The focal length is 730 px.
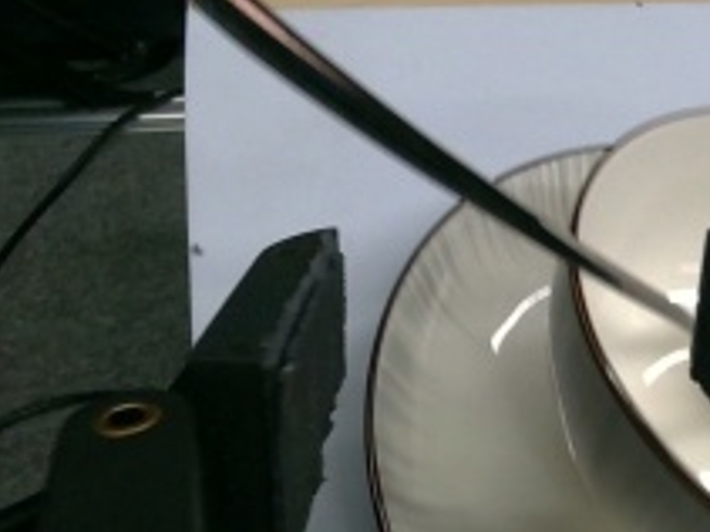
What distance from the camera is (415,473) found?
0.527ft

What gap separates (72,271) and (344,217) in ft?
2.987

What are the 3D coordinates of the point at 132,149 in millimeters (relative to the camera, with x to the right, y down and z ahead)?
(-347, -186, 1216)

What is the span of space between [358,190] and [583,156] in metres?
0.076

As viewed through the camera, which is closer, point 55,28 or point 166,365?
point 166,365

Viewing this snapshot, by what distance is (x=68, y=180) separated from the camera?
1.132m

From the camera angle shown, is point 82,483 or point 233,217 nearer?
point 82,483

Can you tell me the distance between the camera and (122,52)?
1311 mm

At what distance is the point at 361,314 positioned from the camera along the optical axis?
0.215m

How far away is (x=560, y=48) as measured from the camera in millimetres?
297

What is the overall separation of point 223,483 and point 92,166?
1.190 metres

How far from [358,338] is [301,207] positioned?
0.171 feet

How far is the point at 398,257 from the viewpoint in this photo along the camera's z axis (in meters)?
0.228

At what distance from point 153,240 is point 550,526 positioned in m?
0.999

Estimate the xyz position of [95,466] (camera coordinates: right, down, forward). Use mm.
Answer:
(-22, 17, 66)

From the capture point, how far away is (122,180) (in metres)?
1.174

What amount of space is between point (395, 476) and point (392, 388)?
0.020 m

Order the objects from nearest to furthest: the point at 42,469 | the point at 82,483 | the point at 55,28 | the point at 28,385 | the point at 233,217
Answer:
the point at 82,483
the point at 233,217
the point at 42,469
the point at 28,385
the point at 55,28

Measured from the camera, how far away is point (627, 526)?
0.125 meters

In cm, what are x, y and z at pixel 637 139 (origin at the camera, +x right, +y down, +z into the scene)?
(6.2, -2.8, 15.2)

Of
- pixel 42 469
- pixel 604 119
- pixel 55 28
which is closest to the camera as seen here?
pixel 604 119

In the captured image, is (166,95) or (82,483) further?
(166,95)

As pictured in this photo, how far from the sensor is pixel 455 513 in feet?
0.528
